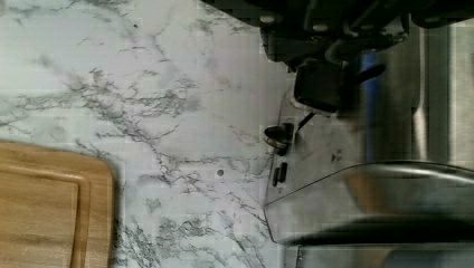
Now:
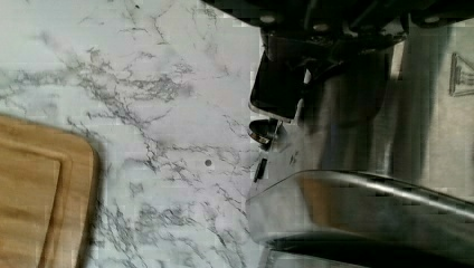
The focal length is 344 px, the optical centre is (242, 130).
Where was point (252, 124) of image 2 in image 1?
[266, 131]
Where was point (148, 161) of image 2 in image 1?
[162, 176]
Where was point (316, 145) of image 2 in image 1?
[361, 142]
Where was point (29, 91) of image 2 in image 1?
[33, 115]
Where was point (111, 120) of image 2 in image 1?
[121, 138]
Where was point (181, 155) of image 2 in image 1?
[194, 168]
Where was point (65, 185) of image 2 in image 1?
[85, 207]
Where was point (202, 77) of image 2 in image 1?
[206, 91]
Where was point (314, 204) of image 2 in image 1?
[363, 195]
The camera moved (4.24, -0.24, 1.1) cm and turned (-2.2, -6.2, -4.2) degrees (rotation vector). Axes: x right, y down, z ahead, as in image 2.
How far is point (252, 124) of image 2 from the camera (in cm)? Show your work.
In image 1: (266, 131)
Lens distortion: small
Corrected for the turn = (266, 131) rotated by (2.2, 6.2, 4.2) degrees = (304, 121)
Parallax in x = 304 − 252 = 52 px
Pixels from centre = 304 − 242 = 62 px
Depth = (focal length × move right − pixels from centre × move ahead) ÷ parallax = (344 × 4.24 − 62 × 1.1) ÷ 52 = (1458.56 − 68.2) ÷ 52 = 1390.36 ÷ 52 = 26.7 cm
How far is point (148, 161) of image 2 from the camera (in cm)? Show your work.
In image 1: (162, 176)
Lens distortion: small
Corrected for the turn = (162, 176) rotated by (2.2, 6.2, 4.2) degrees = (198, 157)
Parallax in x = 198 − 148 = 50 px
Pixels from centre = 198 − 242 = -44 px
Depth = (focal length × move right − pixels from centre × move ahead) ÷ parallax = (344 × 4.24 − (-44) × 1.1) ÷ 50 = (1458.56 − (-48.4)) ÷ 50 = 1506.96 ÷ 50 = 30.1 cm
